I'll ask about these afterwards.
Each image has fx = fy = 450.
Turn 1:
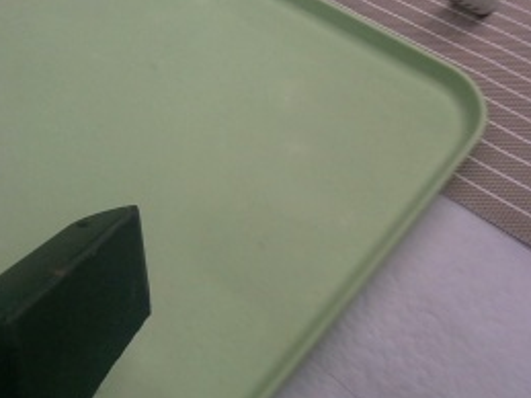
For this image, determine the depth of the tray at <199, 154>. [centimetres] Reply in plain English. Roughly 22 centimetres from the viewpoint.
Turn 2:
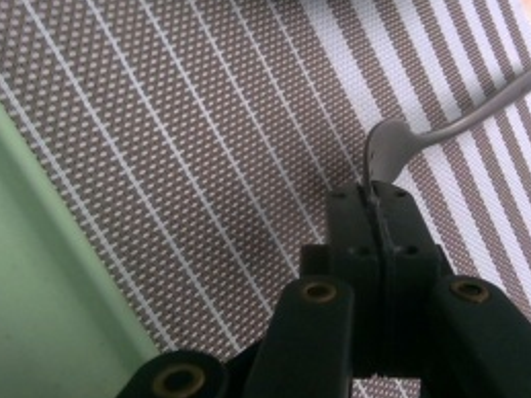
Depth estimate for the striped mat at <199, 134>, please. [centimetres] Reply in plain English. I'd estimate 12 centimetres.
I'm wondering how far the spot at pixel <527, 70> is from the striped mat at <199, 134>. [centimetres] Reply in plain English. Just about 18 centimetres.
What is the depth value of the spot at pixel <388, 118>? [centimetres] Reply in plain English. The spot at pixel <388, 118> sits about 16 centimetres away.
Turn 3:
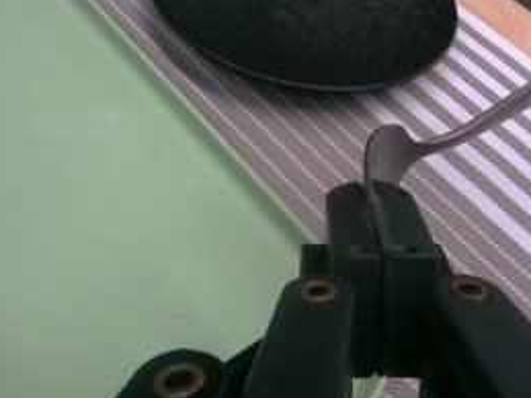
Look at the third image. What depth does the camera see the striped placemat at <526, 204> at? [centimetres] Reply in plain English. Depth: 24 centimetres.
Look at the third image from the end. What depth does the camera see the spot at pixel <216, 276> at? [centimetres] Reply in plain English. That's 19 centimetres.
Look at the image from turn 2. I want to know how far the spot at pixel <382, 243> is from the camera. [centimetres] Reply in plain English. Approximately 8 centimetres.
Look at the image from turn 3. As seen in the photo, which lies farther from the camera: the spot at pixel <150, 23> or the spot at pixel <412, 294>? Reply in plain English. The spot at pixel <150, 23>, I'd say.
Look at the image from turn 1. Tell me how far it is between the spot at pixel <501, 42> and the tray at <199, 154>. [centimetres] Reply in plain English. It comes to 18 centimetres.
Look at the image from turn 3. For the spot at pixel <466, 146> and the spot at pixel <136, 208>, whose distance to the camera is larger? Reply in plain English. It's the spot at pixel <466, 146>.
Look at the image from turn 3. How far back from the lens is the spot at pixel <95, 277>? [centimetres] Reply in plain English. I'd estimate 20 centimetres.
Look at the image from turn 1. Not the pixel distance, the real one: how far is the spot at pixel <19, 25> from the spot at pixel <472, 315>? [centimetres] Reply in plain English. Roughly 30 centimetres.
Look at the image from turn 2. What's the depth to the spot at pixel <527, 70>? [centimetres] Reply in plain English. Looks like 21 centimetres.
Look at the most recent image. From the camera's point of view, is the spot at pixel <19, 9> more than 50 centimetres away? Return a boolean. false
